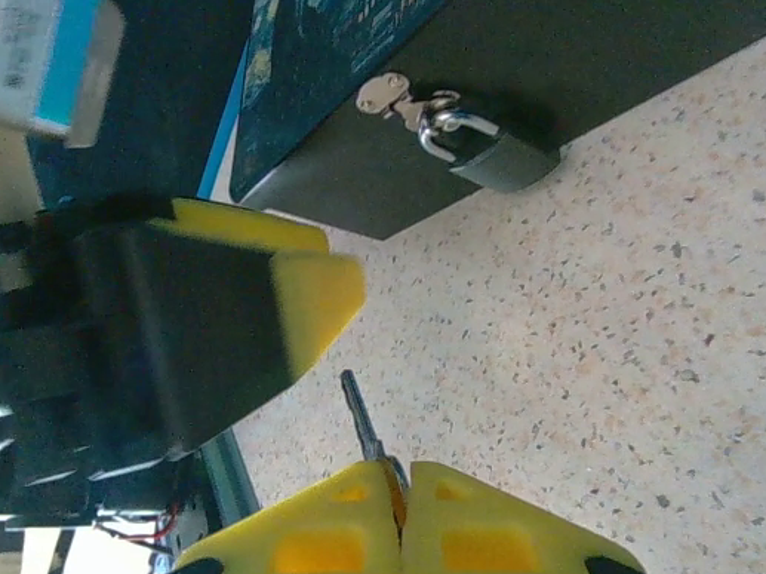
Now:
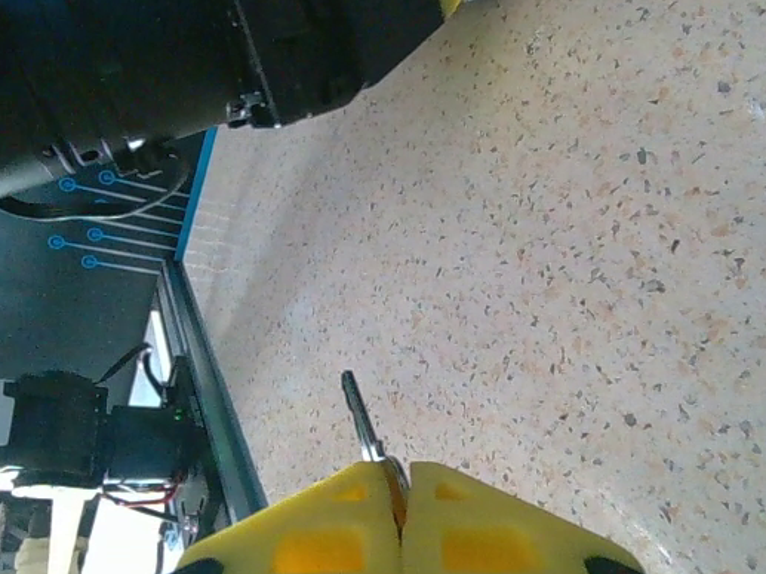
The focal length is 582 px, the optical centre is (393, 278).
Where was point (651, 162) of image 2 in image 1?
[686, 256]
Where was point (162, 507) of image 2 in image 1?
[155, 541]
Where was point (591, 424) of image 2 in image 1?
[623, 502]
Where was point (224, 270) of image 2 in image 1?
hidden
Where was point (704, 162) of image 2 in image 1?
[739, 264]
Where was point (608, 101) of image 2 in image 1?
[643, 192]
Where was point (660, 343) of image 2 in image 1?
[694, 431]
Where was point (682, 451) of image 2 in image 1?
[715, 537]
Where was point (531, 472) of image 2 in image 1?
hidden
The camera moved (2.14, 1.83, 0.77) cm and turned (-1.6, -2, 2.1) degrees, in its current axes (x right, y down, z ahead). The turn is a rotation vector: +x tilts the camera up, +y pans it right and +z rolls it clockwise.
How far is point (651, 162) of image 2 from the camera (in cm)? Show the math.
Same point in image 1: (686, 256)
Lens distortion: small
With the camera's turn undone = (686, 256) rotated by (1.6, 2, -2.1) degrees = (711, 228)
Shift in y = 228 - 162 = 66 px
Pixels from centre = 228 - 278 = -50 px
Depth = (focal length × move down - pixels from centre × move ahead) / shift = (582 × 1.83 - (-50) × 0.77) / 66 = (1065.06 - (-38.5)) / 66 = 1103.56 / 66 = 16.7 cm
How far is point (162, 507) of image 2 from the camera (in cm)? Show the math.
Same point in image 1: (155, 541)
Lens distortion: small
With the camera's turn undone = (155, 541) rotated by (1.6, 2, -2.1) degrees = (190, 526)
Shift in x = 190 - 162 = 28 px
Pixels from centre = 190 - 393 = -203 px
Depth = (focal length × move right - pixels from centre × move ahead) / shift = (582 × 2.14 - (-203) × 0.77) / 28 = (1245.48 - (-156.31)) / 28 = 1401.79 / 28 = 50.1 cm
